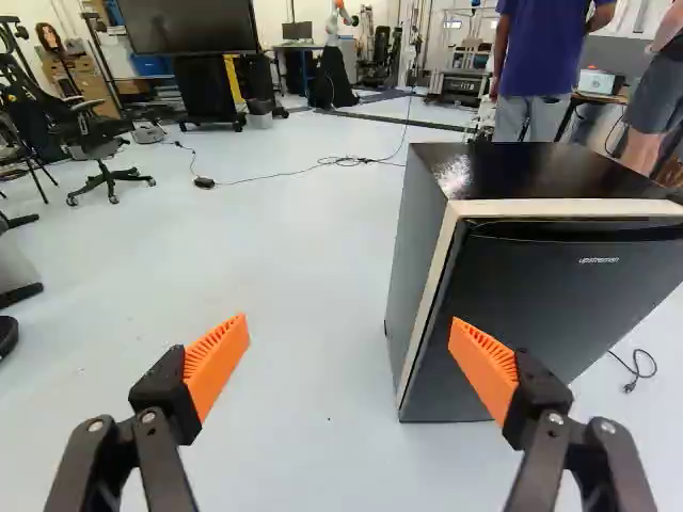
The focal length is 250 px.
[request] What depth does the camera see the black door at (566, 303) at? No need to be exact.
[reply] 0.5 metres
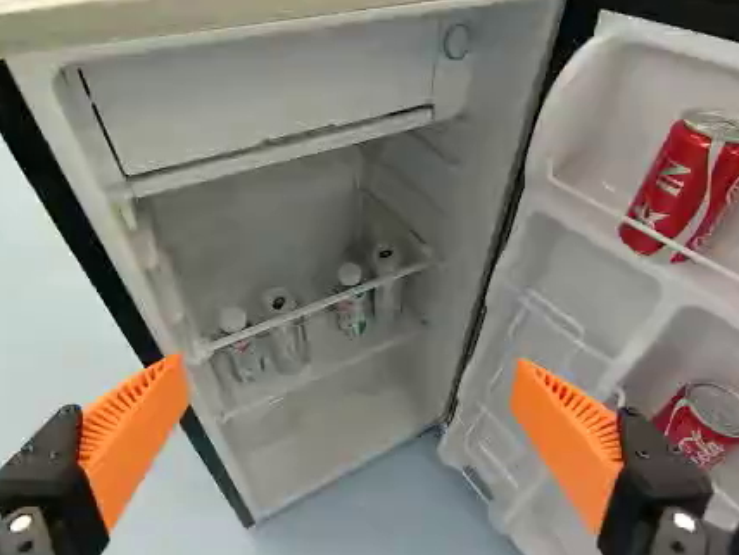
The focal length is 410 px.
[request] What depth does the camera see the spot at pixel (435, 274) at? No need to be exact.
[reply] 0.7 metres
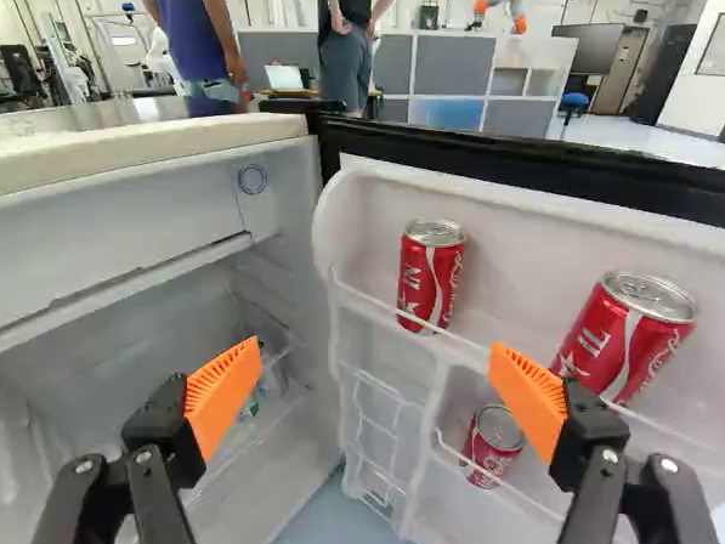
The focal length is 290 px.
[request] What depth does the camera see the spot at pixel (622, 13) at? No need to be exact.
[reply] 6.0 metres
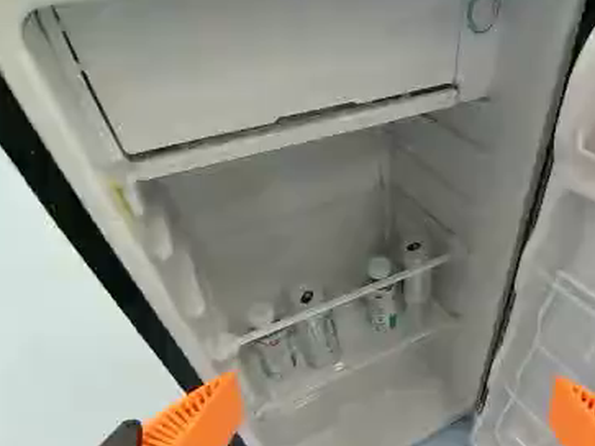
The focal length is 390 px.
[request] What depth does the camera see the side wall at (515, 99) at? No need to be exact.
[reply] 0.4 metres
